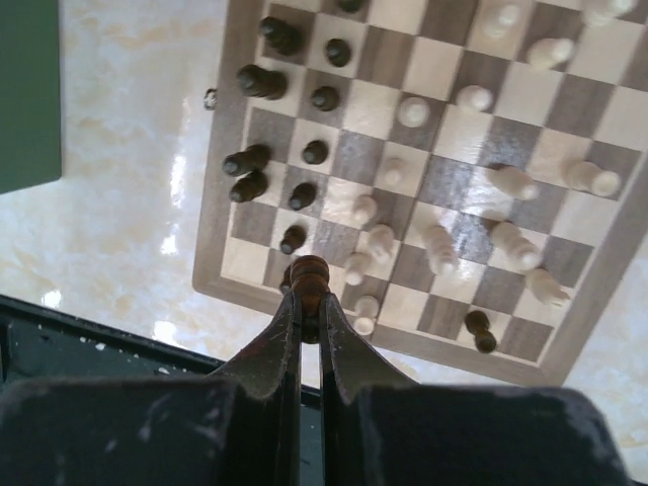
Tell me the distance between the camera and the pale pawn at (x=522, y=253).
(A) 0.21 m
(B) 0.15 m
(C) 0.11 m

A

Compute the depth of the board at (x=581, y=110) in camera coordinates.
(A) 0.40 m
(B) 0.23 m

B

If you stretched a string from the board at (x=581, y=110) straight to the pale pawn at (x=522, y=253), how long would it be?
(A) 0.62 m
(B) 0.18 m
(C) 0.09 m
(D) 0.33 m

C

